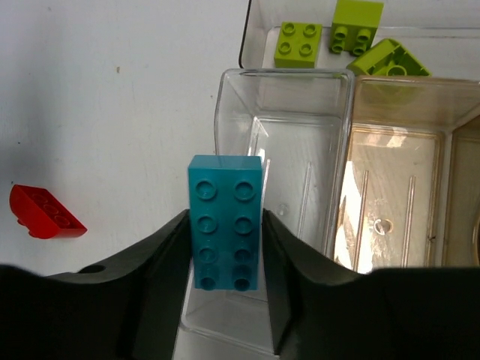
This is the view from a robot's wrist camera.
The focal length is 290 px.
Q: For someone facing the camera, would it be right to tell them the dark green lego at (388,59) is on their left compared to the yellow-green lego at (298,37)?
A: yes
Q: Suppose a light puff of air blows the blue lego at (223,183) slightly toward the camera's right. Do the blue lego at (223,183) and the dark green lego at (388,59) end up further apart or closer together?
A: closer together
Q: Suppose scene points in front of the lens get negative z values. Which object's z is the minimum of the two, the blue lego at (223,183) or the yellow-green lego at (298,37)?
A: the yellow-green lego
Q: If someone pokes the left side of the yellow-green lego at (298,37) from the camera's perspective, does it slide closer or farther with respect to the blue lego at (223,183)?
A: farther
